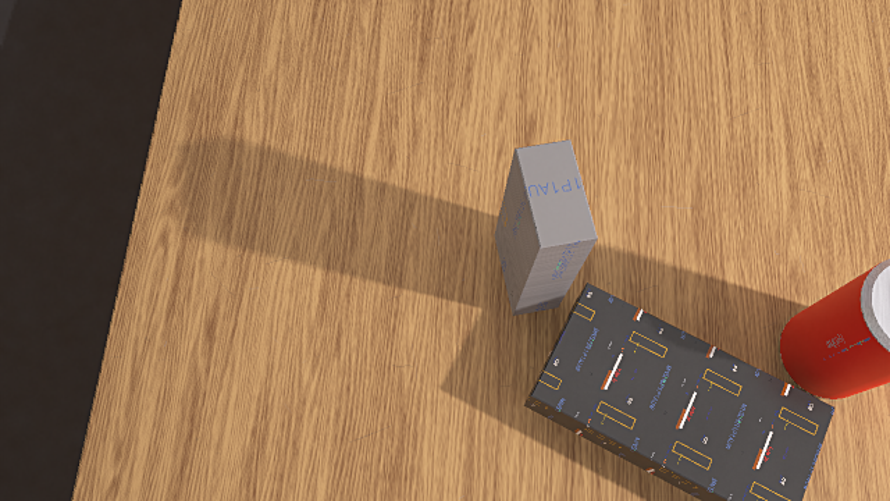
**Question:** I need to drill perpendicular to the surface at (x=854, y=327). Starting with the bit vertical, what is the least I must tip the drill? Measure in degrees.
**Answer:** 90 deg

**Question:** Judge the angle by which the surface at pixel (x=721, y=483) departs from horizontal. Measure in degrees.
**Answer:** 0 deg

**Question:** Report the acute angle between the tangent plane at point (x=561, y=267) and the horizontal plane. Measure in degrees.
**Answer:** 90 deg

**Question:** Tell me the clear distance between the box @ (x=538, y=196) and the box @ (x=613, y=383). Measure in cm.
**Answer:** 0.9 centimetres

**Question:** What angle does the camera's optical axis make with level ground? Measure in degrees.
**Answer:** 70 deg

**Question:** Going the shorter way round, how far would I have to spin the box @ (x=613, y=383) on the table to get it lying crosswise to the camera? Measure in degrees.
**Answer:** 28 deg

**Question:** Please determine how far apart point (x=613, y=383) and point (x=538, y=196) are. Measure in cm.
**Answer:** 14.7 centimetres

